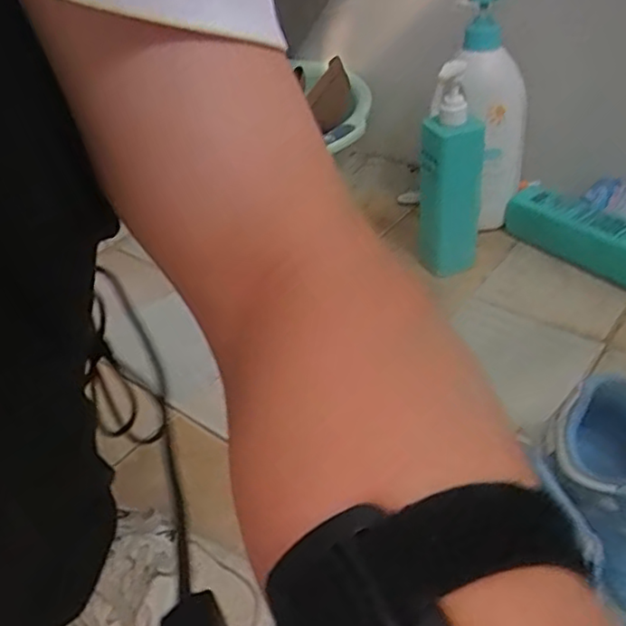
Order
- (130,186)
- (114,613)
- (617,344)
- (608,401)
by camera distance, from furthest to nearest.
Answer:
1. (617,344)
2. (608,401)
3. (114,613)
4. (130,186)

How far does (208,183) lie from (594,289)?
65.5cm

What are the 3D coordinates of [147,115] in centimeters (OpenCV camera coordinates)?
(-4.4, -5.3, 16.9)

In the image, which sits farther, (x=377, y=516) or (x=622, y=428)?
(x=622, y=428)

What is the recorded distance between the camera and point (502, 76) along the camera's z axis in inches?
30.71

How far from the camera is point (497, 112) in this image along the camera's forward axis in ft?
2.456

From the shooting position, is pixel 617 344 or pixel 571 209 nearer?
pixel 617 344

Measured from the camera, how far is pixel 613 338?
0.654 m

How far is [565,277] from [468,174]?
0.613 feet

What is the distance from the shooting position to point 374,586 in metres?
0.125

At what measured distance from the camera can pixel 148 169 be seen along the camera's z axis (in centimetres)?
17.7

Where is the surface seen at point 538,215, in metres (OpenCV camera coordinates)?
(0.283, -0.122, 0.791)

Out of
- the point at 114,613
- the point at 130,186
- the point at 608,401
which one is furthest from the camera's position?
the point at 608,401

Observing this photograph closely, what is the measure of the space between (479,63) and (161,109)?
2.447 ft

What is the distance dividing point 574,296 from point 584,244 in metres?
0.072

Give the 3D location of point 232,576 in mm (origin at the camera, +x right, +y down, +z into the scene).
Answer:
(-54, 175, 420)

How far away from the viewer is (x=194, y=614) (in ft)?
0.555

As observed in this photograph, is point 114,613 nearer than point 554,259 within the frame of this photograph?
Yes

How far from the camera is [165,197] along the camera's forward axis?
0.182 m

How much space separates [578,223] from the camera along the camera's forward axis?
76.7 centimetres

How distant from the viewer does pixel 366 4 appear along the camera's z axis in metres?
0.880

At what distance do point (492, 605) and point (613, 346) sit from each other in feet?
1.959

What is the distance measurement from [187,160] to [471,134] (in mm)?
579
